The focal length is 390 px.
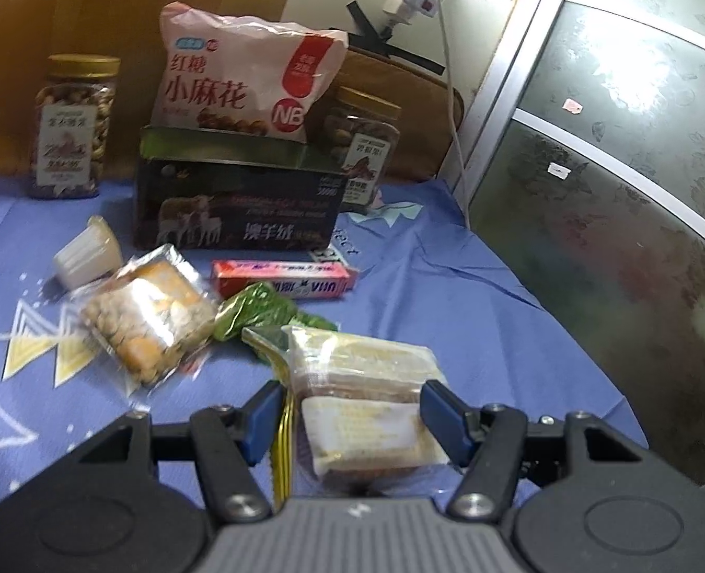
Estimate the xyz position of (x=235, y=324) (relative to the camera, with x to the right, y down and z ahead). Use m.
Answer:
(-0.079, 0.025, 0.254)

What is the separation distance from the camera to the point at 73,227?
298 millimetres

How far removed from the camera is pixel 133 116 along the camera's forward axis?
16.01 inches

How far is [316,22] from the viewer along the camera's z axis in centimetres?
45.7

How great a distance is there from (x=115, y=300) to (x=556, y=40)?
2.483 feet

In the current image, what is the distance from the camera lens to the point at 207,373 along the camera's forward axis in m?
0.23

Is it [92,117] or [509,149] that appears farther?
[509,149]

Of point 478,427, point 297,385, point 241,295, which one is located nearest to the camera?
point 478,427

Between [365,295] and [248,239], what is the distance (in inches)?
4.85

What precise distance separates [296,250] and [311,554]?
14.42 inches

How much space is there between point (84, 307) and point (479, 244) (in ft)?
1.77

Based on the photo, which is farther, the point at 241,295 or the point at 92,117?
the point at 92,117

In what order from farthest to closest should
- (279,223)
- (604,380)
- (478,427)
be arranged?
(604,380), (279,223), (478,427)

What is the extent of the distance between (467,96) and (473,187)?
7.14 inches

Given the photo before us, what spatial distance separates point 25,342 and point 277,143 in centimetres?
33.4

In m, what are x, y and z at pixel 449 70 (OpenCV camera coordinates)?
(0.171, -0.387, 0.607)

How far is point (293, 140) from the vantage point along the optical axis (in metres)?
0.46

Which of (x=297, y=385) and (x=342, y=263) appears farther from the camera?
(x=342, y=263)

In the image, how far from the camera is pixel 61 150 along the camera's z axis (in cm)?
30.5

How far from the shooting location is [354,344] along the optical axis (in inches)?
6.45

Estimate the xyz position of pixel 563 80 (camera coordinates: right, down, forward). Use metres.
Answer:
(0.363, -0.362, 0.535)

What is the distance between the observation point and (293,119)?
17.47 inches

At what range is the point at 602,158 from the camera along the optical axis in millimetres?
499
